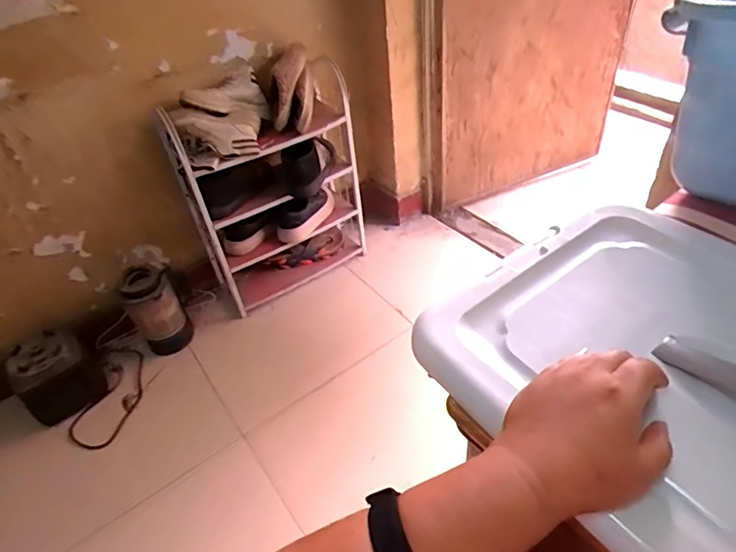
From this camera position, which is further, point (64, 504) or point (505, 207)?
point (505, 207)

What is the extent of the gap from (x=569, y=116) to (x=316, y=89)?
3.358ft

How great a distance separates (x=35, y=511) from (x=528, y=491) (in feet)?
4.32

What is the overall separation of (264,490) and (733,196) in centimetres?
113.8

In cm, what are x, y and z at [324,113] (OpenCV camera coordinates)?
(-12.6, -47.0, 140.5)

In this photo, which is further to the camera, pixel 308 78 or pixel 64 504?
pixel 308 78

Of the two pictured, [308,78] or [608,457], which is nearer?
[608,457]

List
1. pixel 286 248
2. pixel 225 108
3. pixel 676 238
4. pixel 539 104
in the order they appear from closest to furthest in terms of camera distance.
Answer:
pixel 676 238 < pixel 225 108 < pixel 286 248 < pixel 539 104

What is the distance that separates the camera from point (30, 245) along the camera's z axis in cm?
119.2

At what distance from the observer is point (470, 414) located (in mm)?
397

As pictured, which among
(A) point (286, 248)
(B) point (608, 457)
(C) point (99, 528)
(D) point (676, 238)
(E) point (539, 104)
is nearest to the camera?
(B) point (608, 457)

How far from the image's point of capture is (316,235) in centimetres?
160.4

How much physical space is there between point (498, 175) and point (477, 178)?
0.326 ft

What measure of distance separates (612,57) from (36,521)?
7.442 feet

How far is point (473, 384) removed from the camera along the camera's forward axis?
0.40 m

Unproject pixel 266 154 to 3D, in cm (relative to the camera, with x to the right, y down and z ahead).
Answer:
(-28.4, -34.1, 135.6)

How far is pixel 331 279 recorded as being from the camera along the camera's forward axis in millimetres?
1660

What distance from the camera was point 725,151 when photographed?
0.54 metres

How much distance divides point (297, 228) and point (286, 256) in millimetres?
119

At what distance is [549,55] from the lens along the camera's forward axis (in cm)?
170.9

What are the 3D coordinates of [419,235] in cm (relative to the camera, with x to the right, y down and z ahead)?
(18.6, -14.7, 175.0)

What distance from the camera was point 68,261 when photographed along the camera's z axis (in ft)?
4.31

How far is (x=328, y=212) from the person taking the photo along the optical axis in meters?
1.61
